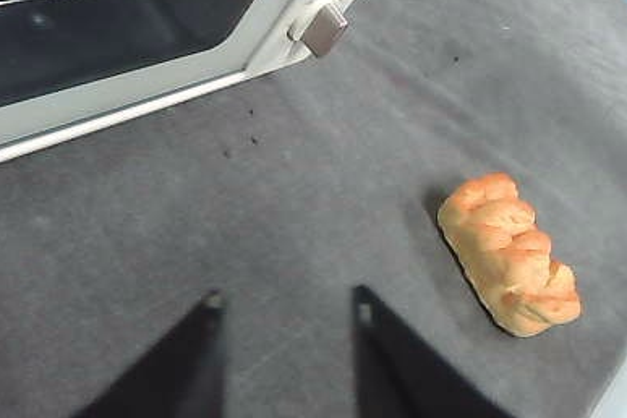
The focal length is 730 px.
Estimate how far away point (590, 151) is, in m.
0.652
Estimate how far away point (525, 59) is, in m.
0.690
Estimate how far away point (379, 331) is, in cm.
10.2
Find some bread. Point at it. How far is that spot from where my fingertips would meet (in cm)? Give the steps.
Where the fingertips would meet: pixel (296, 310), depth ≈ 12.3 cm
Bread: pixel (528, 290), depth ≈ 44.8 cm
Forward = object depth − fingertip depth = 44.8 − 12.3 = 32.5 cm
Right of the fingertips ≈ 14.4 cm
Down from the fingertips ≈ 6.6 cm
Total distance = √(forward² + right² + down²) = √(32.5² + 14.4² + 6.6²) = 36.2 cm
